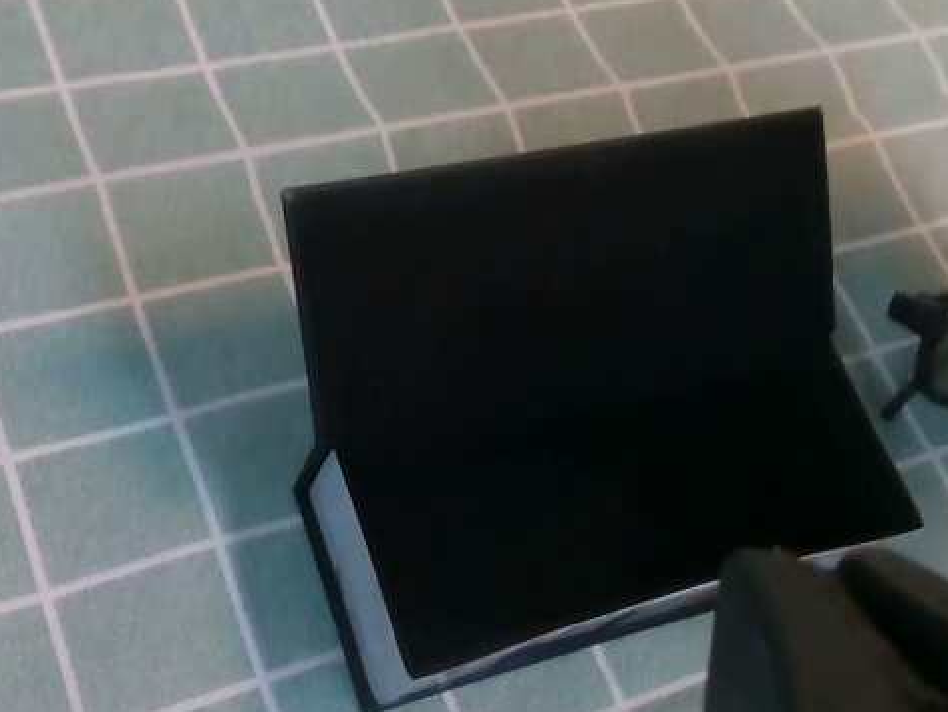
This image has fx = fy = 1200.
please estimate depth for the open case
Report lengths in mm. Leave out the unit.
328
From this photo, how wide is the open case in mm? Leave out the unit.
156
